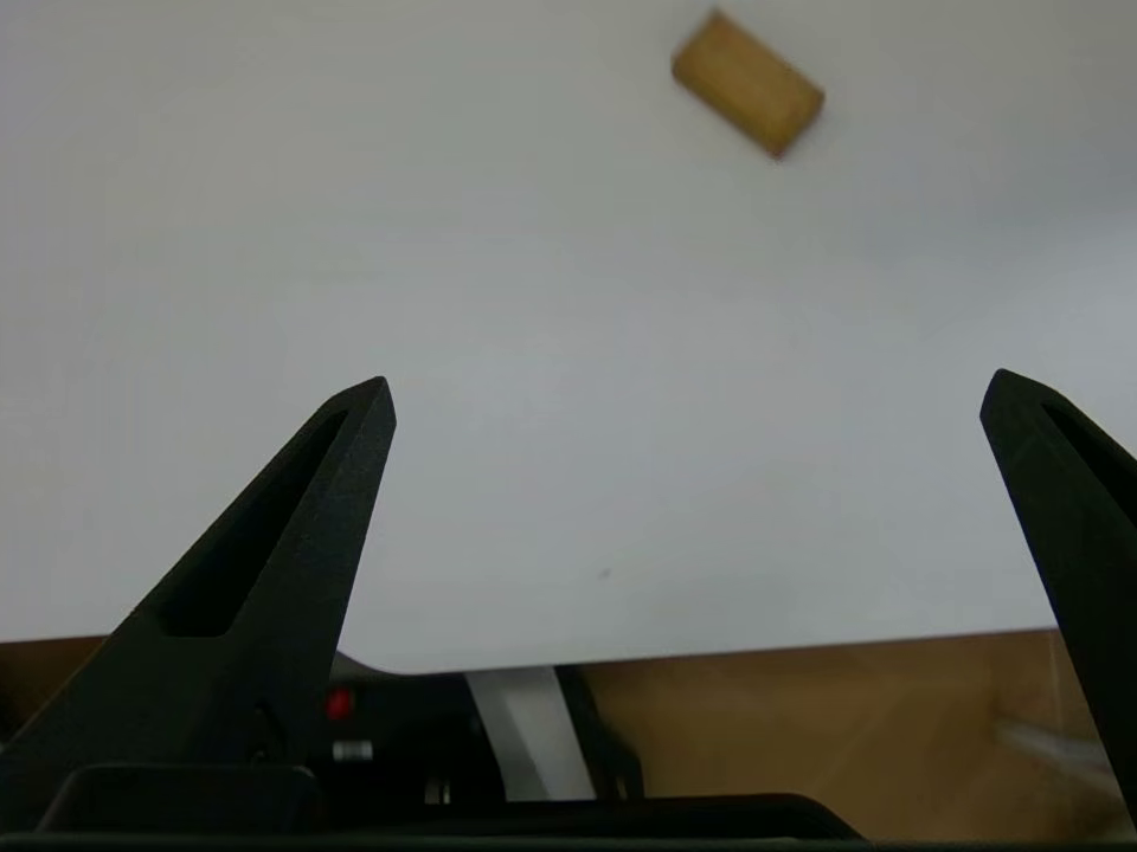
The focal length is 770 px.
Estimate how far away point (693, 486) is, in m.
0.303
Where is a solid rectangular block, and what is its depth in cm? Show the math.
Pixel: (747, 83)
Opposite edges: (721, 117), (774, 50)
Apparent span = √((774 - 721)² + (117 - 50)²) = 85 px
Physical span ≈ 3.4 cm
Depth = focal length · physical span / apparent span = 770 · 3.4 / 85 = 30.8 cm
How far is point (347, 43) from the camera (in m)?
0.327
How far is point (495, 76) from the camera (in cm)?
32.4
